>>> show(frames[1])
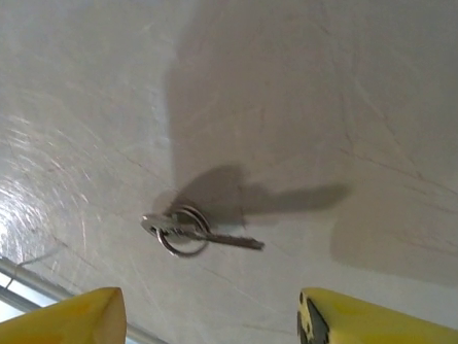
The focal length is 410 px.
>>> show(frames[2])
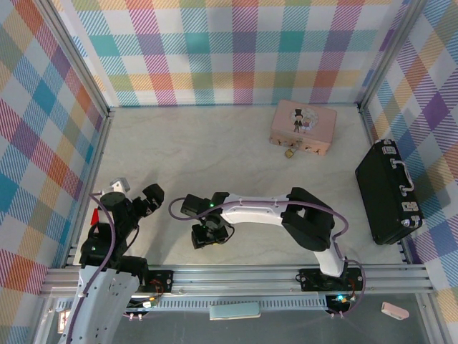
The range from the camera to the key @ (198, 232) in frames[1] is 11 cm.
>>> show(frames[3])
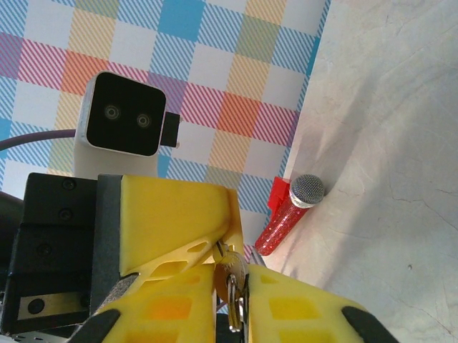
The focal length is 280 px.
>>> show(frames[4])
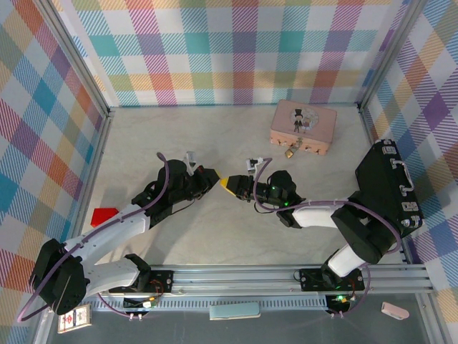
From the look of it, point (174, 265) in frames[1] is 12 cm from the camera.
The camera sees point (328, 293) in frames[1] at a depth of 9 cm.
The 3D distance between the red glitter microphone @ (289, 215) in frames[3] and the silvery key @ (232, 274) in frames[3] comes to 39 cm.
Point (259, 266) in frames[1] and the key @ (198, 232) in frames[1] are 2 cm apart.
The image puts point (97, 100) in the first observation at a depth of 10 cm.
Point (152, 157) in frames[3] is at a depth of 17 cm.
